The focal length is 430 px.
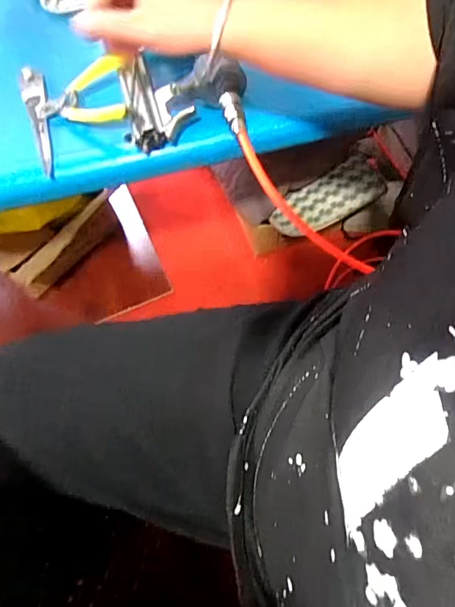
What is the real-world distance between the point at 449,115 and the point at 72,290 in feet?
2.908

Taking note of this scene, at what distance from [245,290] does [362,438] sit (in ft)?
2.732

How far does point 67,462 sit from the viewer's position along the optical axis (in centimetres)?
33.7

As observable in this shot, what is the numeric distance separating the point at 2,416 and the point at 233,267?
73.0 cm

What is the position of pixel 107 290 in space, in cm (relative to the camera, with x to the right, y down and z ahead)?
(-26.6, -2.6, 101.2)

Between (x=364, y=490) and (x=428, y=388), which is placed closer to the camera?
(x=428, y=388)

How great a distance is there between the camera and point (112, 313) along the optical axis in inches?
38.95

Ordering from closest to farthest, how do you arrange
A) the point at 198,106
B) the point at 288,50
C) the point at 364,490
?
the point at 364,490 → the point at 288,50 → the point at 198,106

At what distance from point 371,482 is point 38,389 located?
0.877 feet

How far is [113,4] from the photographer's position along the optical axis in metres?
0.377

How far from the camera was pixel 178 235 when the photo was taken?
3.389ft

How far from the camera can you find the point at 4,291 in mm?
1007

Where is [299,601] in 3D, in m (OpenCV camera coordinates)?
(0.048, 0.196, 0.273)

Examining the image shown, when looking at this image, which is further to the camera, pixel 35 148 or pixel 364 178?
pixel 364 178

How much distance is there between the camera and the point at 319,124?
49.9cm

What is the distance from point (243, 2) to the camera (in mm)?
347

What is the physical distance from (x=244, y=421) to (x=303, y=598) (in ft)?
0.404

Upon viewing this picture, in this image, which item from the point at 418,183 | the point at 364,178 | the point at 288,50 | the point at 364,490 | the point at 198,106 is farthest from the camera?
the point at 364,178

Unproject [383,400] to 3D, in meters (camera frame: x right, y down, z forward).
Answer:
(0.068, 0.042, 0.180)

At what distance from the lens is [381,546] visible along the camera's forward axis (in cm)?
17.0

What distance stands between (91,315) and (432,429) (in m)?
0.920

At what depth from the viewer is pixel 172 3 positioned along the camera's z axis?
0.370 m

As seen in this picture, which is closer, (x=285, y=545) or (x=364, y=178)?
(x=285, y=545)
